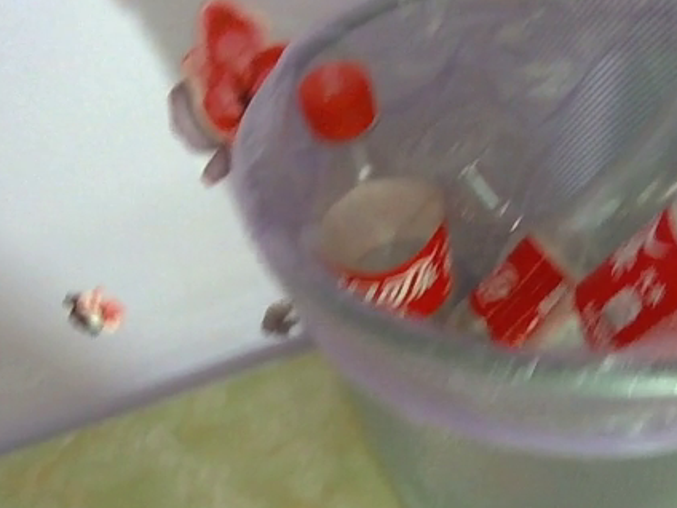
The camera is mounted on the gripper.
Question: Does the red cap at 334,91 measure less than 0.52 in from side to side?
Options: Yes | No
Answer: No

Question: Can you tell how far the red cap at 334,91 is from the camera?
Options: 19 in | 5 in | 9 in
Answer: 9 in

